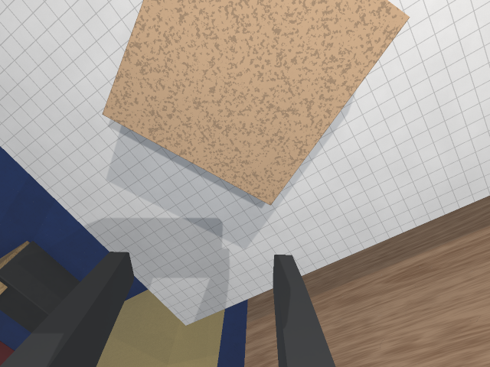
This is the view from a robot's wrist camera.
The approach-axis offset between the TCP and the box located at (246, 79) is 18.6 cm.
Ignoring sideways offset, the point at (237, 172) is ahead of the fingertips along the gripper's pointing direction by 18.6 cm.
Only counting the approach direction, the point at (275, 67) is forward of the fingertip plane by 18.5 cm.
Getting the TCP in line with the box located at (246, 79) takes 1.6 cm to the right and 5.7 cm up.
The three-part move needed to put the fingertips on the point at (5, 92) is 27.6 cm to the left, 3.1 cm up and 25.9 cm forward.
Measured against the claw, the point at (275, 67) lies right.
